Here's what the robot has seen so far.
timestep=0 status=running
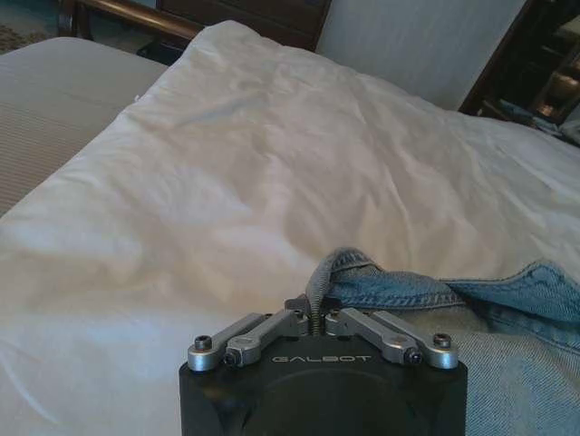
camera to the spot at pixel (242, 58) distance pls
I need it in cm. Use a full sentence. The camera is separated from the spot at pixel (242, 58) by 93.0 centimetres.
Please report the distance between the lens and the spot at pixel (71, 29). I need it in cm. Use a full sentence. The spot at pixel (71, 29) appears at a camera distance of 119.7 centimetres.
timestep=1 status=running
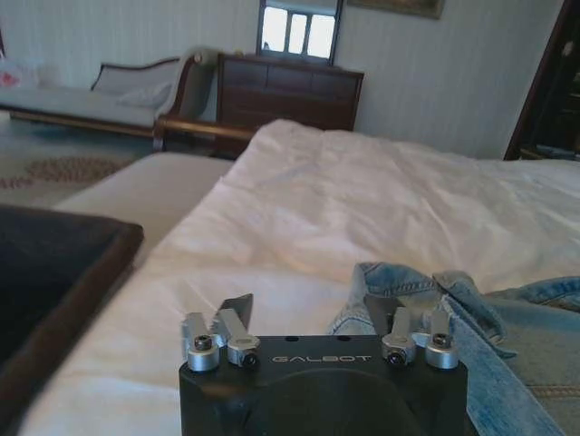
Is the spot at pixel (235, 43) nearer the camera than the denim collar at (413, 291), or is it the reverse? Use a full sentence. The nearer to the camera, of the spot at pixel (235, 43) and the denim collar at (413, 291), is the denim collar at (413, 291).
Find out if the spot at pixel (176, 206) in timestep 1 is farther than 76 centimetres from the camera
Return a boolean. true
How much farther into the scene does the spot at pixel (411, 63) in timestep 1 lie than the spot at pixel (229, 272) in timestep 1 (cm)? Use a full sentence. How much farther the spot at pixel (411, 63) in timestep 1 is than the spot at pixel (229, 272) in timestep 1 from the camera: 284.8 centimetres.
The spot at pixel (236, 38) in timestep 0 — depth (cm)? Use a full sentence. The spot at pixel (236, 38) in timestep 0 has a depth from the camera of 107.3 centimetres.
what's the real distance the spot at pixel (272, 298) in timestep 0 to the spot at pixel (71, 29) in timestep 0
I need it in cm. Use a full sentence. As the crow flies, the spot at pixel (272, 298) in timestep 0 to the spot at pixel (71, 29) in timestep 0 is 132.8 centimetres.
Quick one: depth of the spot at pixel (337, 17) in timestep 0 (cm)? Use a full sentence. The spot at pixel (337, 17) in timestep 0 sits 300.0 centimetres from the camera.
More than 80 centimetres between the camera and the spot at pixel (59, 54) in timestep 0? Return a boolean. true
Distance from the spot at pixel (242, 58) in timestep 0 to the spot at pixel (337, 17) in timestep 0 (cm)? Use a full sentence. The real-world distance between the spot at pixel (337, 17) in timestep 0 and the spot at pixel (242, 58) in timestep 0 is approximately 249.6 centimetres.
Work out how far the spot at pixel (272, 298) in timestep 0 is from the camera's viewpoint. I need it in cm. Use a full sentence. The range from the camera to the spot at pixel (272, 298) in timestep 0 is 34.8 centimetres.
